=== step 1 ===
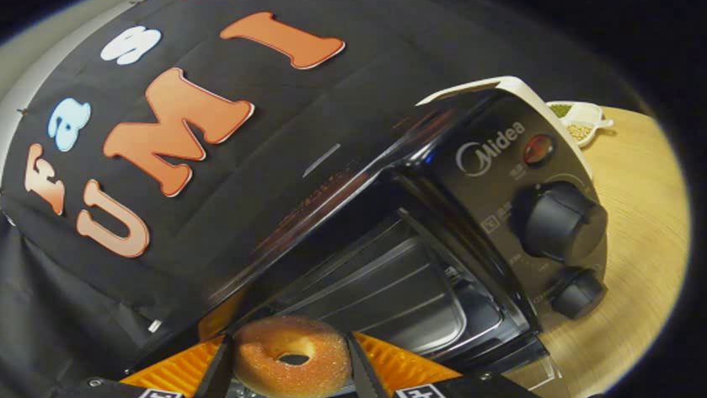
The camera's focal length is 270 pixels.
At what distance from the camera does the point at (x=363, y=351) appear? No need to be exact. 10 centimetres.
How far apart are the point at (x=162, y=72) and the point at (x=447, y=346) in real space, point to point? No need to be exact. 71 centimetres.
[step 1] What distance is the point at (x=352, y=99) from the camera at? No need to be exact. 54 centimetres.
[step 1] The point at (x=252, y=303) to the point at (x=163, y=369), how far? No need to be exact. 5 centimetres.
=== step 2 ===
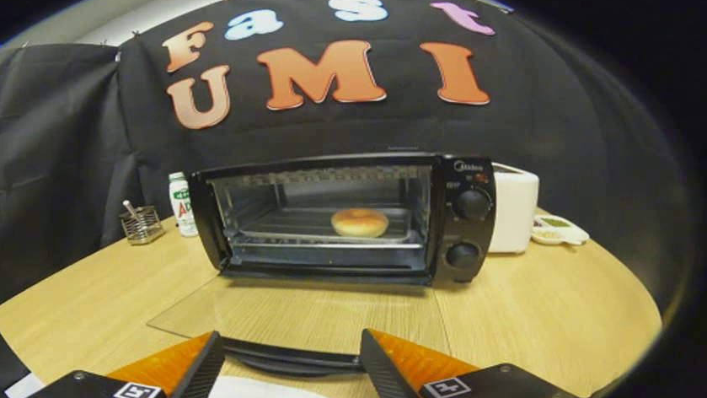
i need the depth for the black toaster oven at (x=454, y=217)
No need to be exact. 27 centimetres.
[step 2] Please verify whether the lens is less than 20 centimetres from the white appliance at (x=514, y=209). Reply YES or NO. NO.
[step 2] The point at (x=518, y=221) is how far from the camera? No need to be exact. 38 centimetres.
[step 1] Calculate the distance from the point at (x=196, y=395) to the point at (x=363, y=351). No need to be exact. 8 centimetres.
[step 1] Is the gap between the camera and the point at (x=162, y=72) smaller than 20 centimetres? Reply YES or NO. NO.
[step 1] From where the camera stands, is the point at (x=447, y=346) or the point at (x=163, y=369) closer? The point at (x=163, y=369).
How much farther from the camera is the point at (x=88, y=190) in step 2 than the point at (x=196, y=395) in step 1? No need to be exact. 65 centimetres.
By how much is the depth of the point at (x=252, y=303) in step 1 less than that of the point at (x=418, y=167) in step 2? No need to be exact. 16 centimetres.
